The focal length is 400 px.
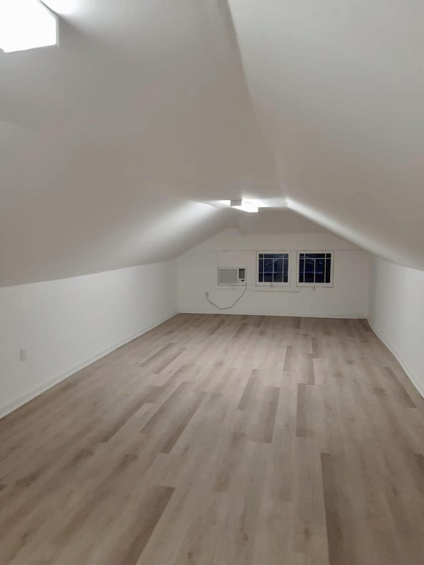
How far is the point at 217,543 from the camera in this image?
2143mm

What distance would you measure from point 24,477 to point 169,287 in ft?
19.2

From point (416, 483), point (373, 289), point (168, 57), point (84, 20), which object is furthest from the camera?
point (373, 289)

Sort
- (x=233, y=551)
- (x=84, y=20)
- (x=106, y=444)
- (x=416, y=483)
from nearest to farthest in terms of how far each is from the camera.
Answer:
(x=84, y=20), (x=233, y=551), (x=416, y=483), (x=106, y=444)

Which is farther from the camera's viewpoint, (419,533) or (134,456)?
(134,456)

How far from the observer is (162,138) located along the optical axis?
2.15 m

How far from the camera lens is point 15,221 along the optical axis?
2.51 metres

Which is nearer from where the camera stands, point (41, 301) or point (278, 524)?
point (278, 524)

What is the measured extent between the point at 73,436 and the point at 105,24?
3076 mm

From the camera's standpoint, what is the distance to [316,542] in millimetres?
2141

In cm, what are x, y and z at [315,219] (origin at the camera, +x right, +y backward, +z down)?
(151, -584, -92)

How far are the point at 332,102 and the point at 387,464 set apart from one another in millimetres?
2720

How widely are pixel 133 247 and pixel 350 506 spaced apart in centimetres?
372

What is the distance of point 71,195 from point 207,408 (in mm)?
2346

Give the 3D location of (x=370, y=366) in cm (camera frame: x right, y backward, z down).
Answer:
(203, -513, 108)

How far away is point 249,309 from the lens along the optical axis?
28.2 feet

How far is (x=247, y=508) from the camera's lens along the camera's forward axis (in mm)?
2422

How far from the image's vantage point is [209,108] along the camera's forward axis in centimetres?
177

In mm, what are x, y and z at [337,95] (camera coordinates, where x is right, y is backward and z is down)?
(319, -1017, -475)

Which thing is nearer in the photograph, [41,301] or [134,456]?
[134,456]

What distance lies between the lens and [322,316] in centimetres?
823

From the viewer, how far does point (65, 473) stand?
9.11ft

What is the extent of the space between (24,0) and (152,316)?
662cm
